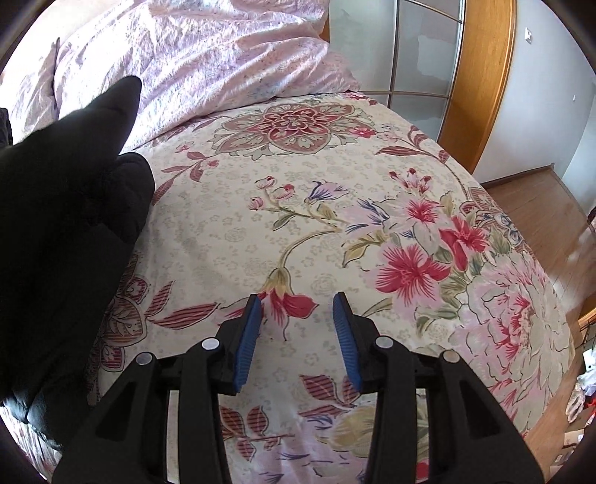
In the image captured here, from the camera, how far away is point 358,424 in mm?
85

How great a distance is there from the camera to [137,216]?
14.5cm

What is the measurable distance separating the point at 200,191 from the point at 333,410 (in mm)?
193

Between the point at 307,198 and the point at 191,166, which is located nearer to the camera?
the point at 307,198

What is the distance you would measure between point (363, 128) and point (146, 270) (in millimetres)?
267

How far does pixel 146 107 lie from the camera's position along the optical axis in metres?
0.25

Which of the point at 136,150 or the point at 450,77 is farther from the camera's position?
the point at 450,77

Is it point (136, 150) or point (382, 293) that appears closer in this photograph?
point (382, 293)

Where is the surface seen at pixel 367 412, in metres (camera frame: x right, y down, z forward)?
(0.036, 0.085, 0.088)

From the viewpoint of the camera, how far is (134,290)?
13.5cm

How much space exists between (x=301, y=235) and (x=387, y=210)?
0.07 m

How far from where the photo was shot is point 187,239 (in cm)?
15.8

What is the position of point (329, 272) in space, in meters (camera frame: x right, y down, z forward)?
(0.020, 0.018, 0.137)

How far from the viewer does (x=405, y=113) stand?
948 millimetres

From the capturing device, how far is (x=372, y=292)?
0.420ft

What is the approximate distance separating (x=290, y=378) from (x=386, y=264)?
8.9cm

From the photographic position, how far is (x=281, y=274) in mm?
139

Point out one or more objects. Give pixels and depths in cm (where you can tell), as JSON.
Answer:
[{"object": "jacket", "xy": [56, 242]}, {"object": "floral bedspread", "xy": [335, 186], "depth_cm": 18.2}, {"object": "wood-framed glass door", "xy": [481, 75]}]
